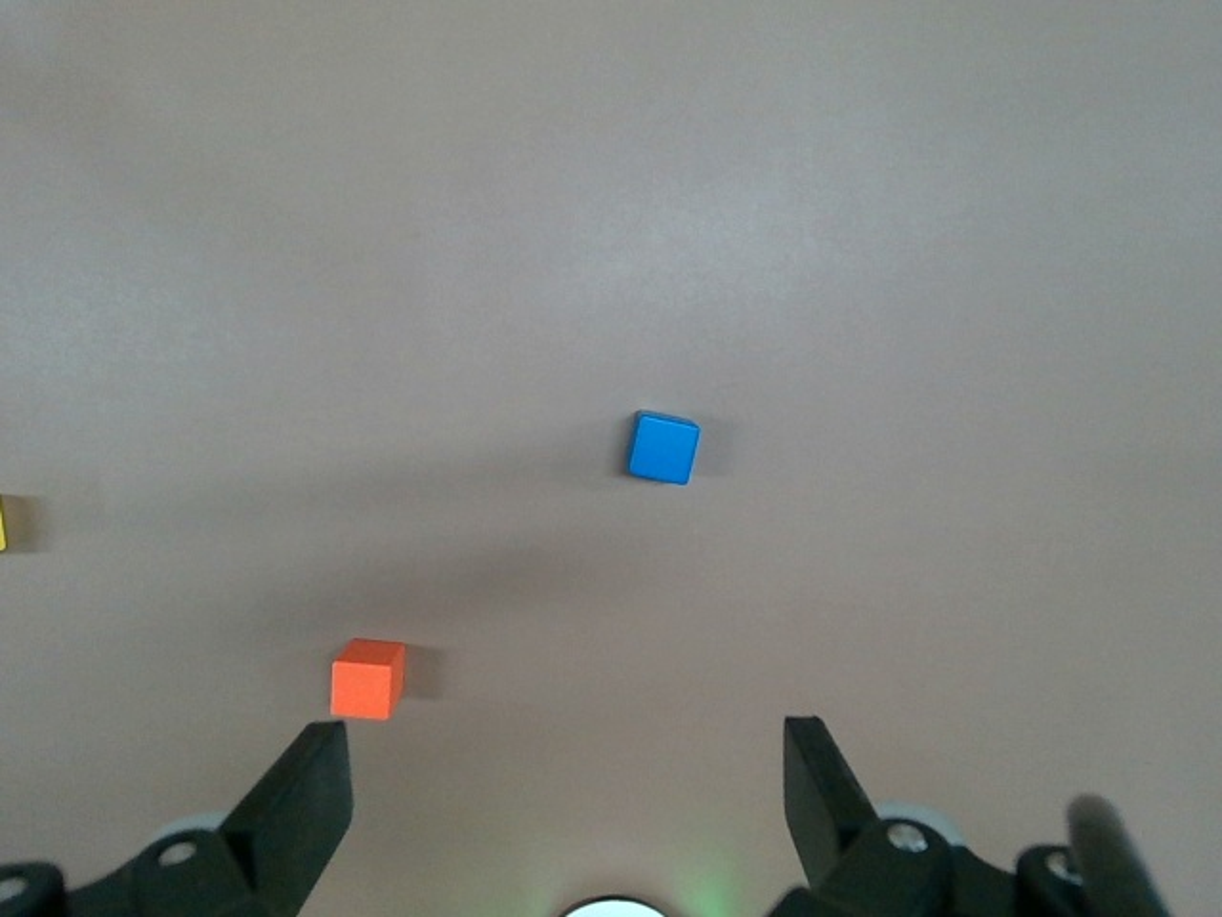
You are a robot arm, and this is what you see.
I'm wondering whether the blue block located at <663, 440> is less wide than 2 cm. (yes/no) No.
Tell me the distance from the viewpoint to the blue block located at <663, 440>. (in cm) 59.8 cm.
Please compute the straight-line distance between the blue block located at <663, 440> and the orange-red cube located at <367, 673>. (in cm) 31.8 cm.
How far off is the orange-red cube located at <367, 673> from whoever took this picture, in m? 0.623 m.
